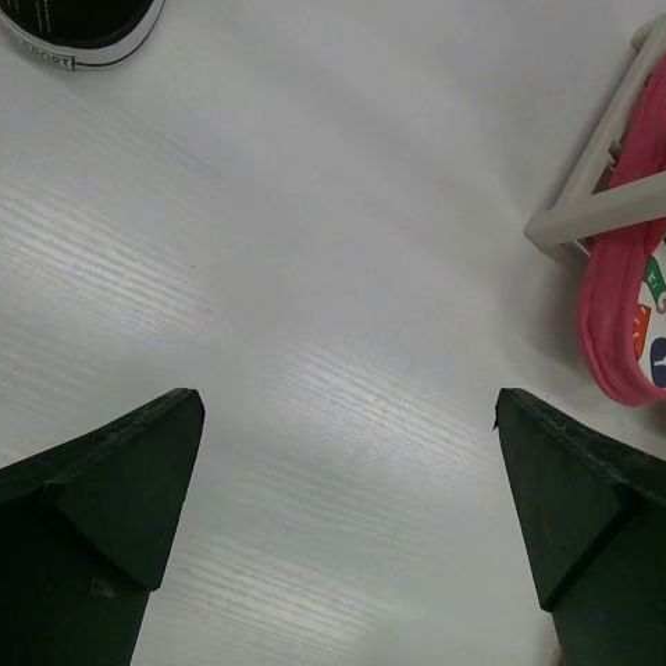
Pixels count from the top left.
Query: With zero at the image's left edge, would a horizontal ruler reading at the flip-flop located at [651, 298] exceed one at the black-white sneaker located at [70, 32]?
Result: yes
Query: If one sentence says the black-white sneaker located at [70, 32] is not left of centre and another says the black-white sneaker located at [70, 32] is not right of centre, which sentence is wrong, the second or the first?
Result: the first
